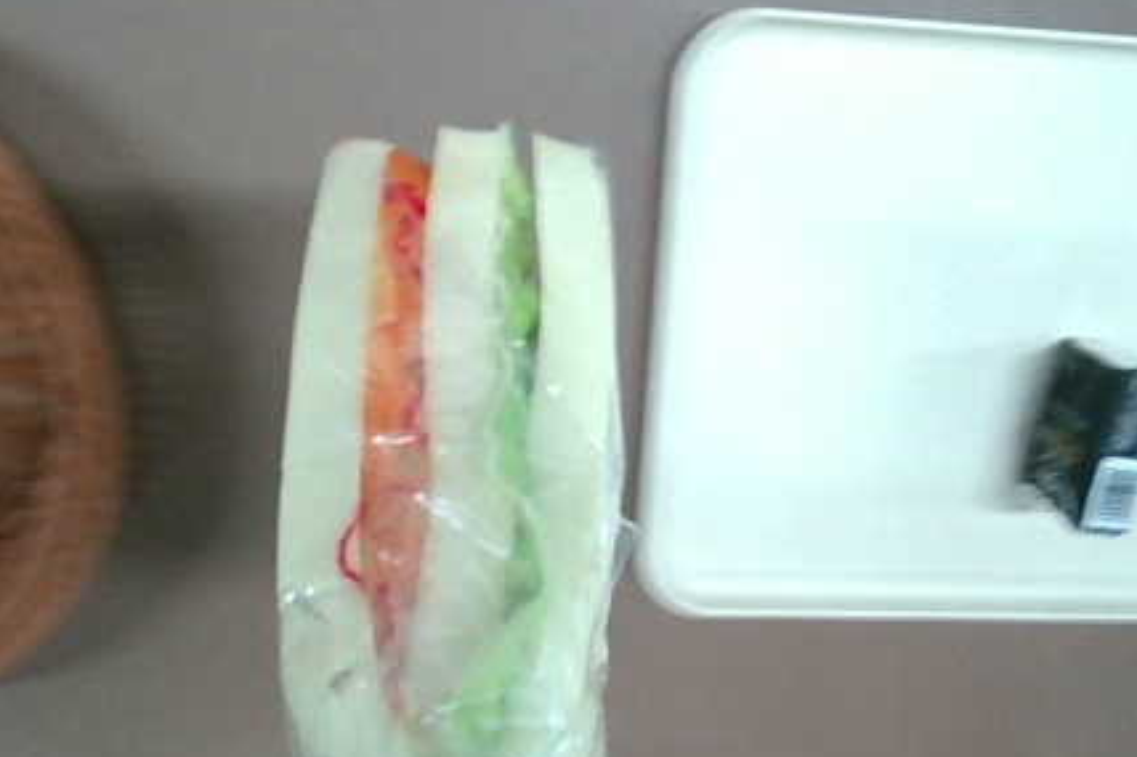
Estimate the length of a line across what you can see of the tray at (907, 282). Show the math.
Physical size ≈ 27.1 cm
Edges: (1036, 620), (1051, 33)
Size in pixels = √((1051 - 1036)² + (620 - 33)²) = 587 px
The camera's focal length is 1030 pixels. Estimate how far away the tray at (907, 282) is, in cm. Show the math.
Depth = focal length · physical size / size in pixels = 1030 · 27.1 / 587 = 47.6 cm
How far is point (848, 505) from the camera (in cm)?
48.0
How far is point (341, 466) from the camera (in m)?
0.129
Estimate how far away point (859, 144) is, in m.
0.428
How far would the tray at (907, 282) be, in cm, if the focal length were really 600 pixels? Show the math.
Depth = focal length · physical size / size in pixels = 600 · 27.1 / 587 = 27.7 cm
